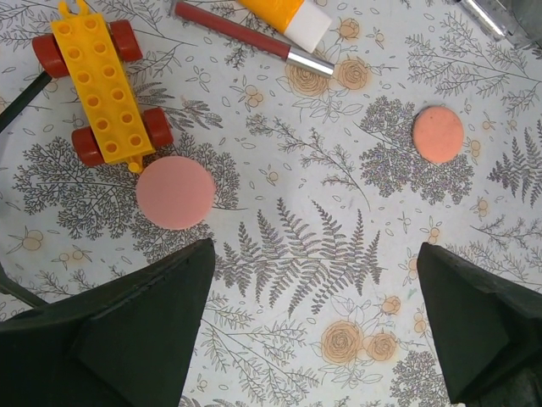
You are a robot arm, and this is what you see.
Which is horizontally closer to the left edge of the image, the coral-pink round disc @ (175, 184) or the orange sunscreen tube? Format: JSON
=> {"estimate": "the coral-pink round disc"}
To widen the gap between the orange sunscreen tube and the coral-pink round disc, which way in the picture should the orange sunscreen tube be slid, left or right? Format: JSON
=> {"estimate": "right"}
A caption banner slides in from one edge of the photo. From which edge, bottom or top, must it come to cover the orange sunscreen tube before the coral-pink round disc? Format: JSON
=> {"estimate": "top"}
